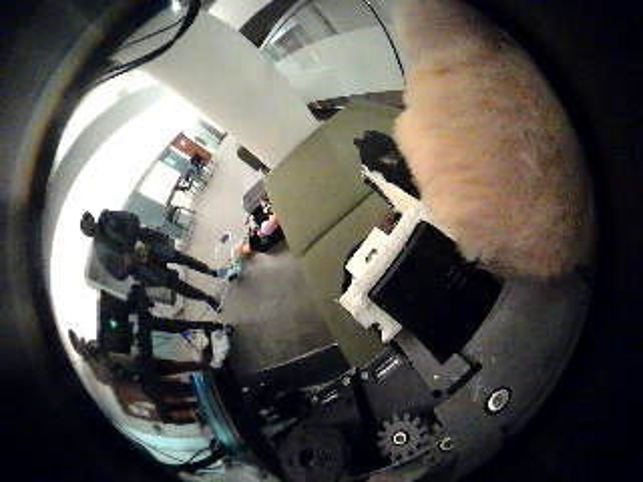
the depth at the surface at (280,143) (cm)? 96.7 cm
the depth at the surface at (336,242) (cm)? 45.2 cm
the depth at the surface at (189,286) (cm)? 120.6 cm
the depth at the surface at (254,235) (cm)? 129.0 cm
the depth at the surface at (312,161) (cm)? 64.6 cm
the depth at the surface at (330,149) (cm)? 61.4 cm
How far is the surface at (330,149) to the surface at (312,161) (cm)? 9.8 cm
